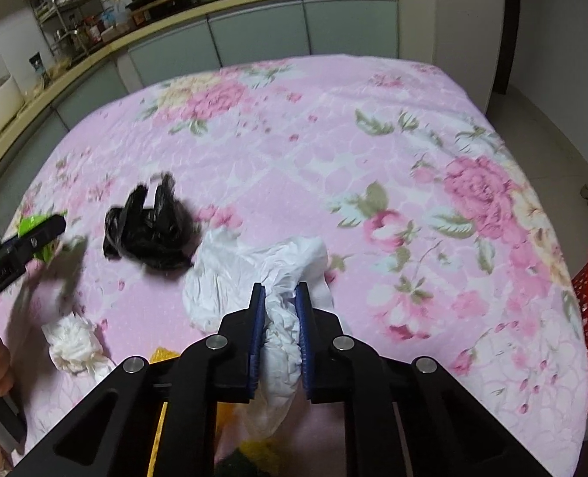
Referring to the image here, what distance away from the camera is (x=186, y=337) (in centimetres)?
13.9

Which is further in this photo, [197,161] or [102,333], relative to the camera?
[197,161]

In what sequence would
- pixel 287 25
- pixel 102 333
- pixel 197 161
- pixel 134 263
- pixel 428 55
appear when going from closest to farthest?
pixel 102 333 → pixel 134 263 → pixel 197 161 → pixel 428 55 → pixel 287 25

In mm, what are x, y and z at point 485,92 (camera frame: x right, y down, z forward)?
(770, -561, 742)

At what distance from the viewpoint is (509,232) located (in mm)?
140

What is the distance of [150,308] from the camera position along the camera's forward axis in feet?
0.495

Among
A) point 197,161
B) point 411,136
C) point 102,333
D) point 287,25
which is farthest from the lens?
point 287,25

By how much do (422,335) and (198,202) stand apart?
17.7 cm

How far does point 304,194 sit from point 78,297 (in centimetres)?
19.8

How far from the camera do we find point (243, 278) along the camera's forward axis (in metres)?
0.137

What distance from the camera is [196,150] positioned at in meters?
0.233

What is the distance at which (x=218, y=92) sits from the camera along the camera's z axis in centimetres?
29.1

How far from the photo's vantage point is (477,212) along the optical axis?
0.501ft

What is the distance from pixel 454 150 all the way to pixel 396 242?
0.110 m

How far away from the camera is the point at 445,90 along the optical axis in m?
0.251

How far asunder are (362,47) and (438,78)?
2.668 feet

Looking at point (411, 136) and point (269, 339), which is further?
point (411, 136)

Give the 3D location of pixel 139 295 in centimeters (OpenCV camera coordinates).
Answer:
(-10.3, 4.0, 15.7)

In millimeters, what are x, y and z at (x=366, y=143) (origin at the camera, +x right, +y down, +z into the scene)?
(60, -77, 205)

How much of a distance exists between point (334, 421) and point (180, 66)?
118.2cm

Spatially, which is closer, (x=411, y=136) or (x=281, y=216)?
(x=281, y=216)

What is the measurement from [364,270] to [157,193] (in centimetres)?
13.5

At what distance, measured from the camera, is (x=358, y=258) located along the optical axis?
0.501ft
